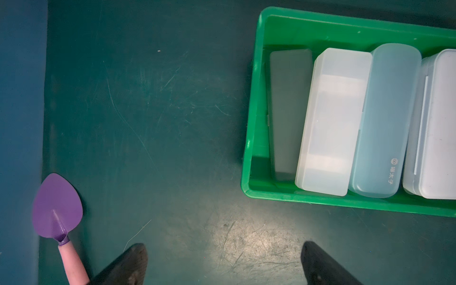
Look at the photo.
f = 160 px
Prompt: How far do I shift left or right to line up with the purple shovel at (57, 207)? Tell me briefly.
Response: 28.9cm left to line up with the purple shovel at (57, 207).

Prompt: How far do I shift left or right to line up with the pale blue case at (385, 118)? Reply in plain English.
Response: 24.5cm right to line up with the pale blue case at (385, 118).

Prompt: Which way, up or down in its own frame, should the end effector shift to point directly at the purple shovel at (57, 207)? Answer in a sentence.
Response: In the gripper's frame, the vertical direction toward the purple shovel at (57, 207) is down.

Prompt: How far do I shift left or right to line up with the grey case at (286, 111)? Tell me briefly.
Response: 10.0cm right to line up with the grey case at (286, 111).

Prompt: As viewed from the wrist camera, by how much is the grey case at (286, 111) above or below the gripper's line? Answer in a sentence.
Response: That's 2.2cm up, gripper frame.

